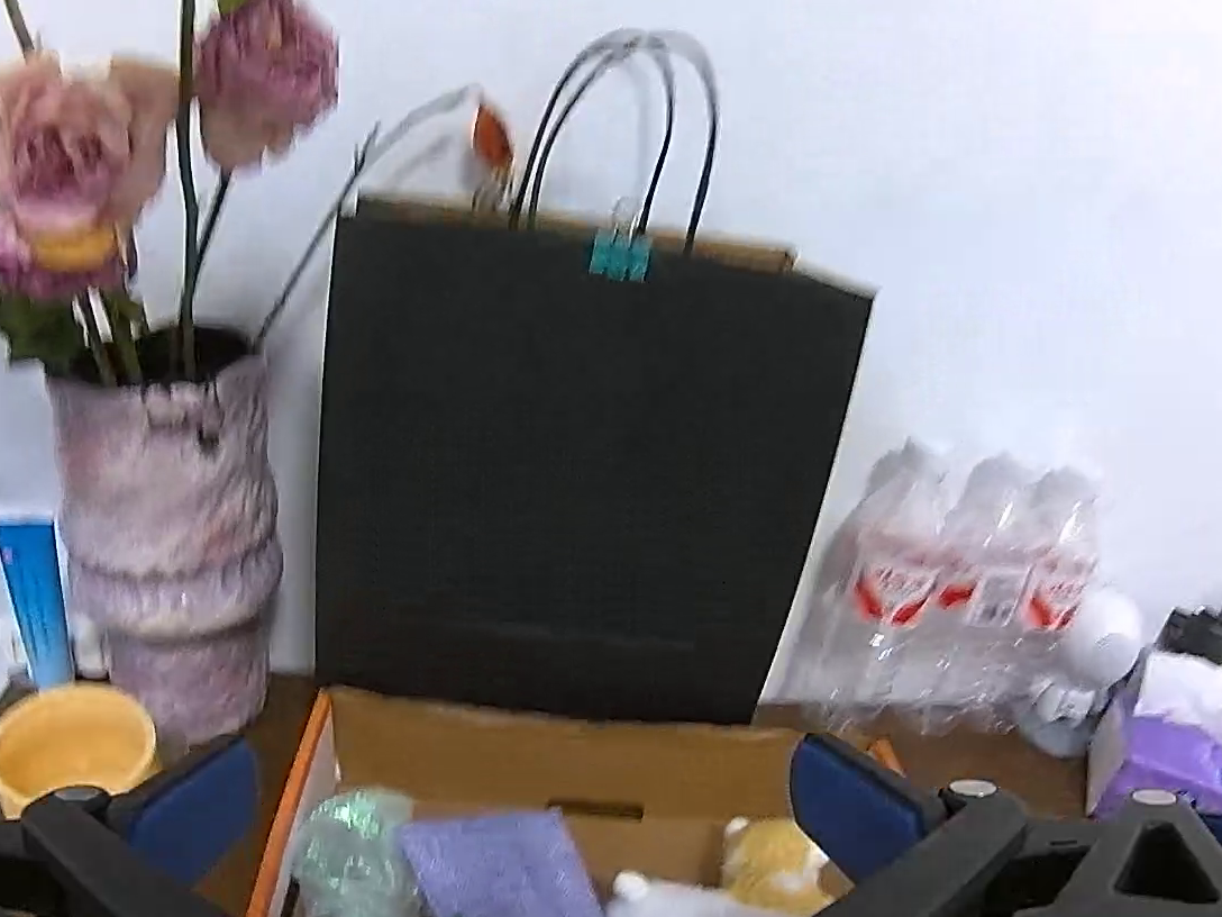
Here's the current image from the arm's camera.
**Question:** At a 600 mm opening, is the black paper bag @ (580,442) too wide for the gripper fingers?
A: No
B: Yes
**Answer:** A: No

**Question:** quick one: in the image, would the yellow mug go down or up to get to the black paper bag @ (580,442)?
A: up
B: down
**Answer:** A: up

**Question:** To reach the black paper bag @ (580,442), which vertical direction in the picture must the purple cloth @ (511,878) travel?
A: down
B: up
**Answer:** B: up

